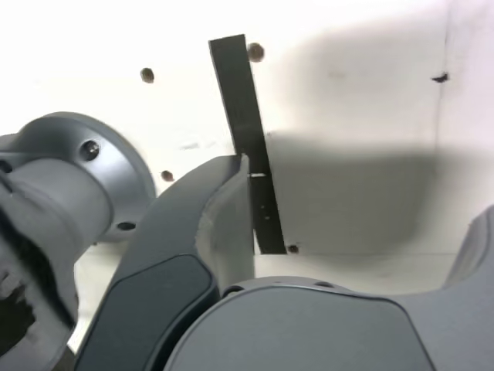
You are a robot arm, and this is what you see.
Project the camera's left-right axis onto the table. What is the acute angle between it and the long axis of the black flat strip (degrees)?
78 deg
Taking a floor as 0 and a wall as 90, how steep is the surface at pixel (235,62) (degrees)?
1 deg
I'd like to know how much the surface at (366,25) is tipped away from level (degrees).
0 deg
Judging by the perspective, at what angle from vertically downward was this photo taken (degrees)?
34 deg
